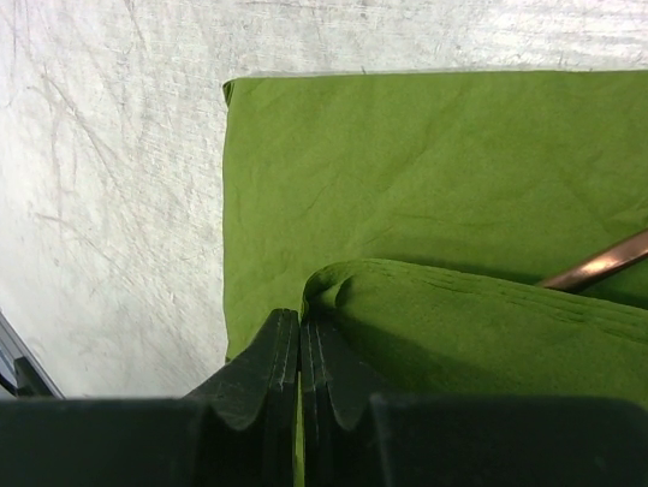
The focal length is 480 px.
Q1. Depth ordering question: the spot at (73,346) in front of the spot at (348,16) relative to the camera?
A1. No

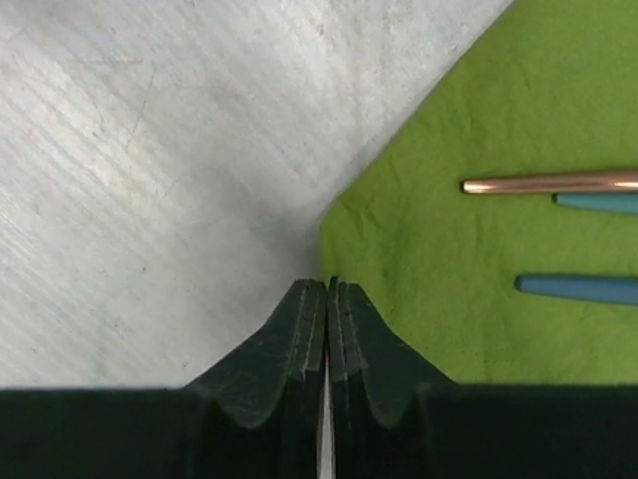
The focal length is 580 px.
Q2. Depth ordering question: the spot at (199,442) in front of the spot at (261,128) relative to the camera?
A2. Yes

